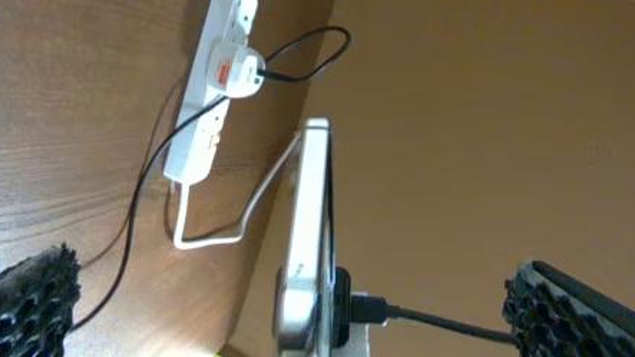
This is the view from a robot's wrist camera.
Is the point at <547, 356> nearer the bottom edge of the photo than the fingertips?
yes

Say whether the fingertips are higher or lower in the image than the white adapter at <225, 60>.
lower

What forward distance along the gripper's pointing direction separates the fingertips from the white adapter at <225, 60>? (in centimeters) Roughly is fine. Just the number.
34

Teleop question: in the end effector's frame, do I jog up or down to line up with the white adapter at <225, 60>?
down

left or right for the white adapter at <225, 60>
left

